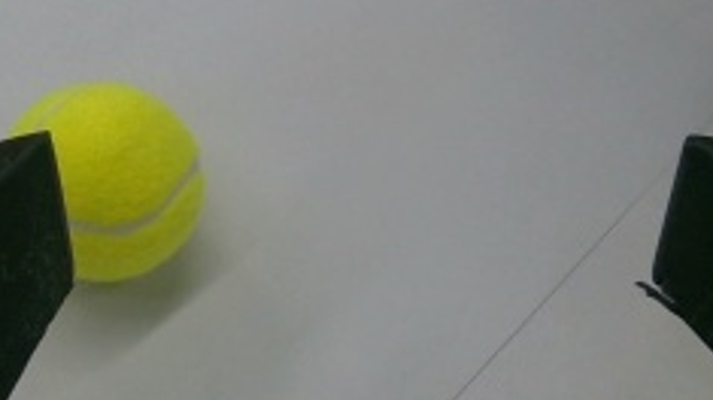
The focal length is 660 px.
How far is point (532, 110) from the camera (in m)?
0.316
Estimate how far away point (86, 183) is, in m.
0.192
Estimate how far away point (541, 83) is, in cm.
32.8
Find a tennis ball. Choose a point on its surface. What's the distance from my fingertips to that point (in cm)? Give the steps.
Where the fingertips would meet: pixel (349, 192), depth ≈ 10.8 cm
Tennis ball: pixel (125, 153), depth ≈ 19.7 cm
Ahead = object depth − fingertip depth = 19.7 − 10.8 = 8.9 cm
Right of the fingertips ≈ -6.3 cm
Down from the fingertips ≈ -1.6 cm
Distance = √(ahead² + right² + down²) = √(8.9² + (-6.3)² + (-1.6)²) = 11.0 cm
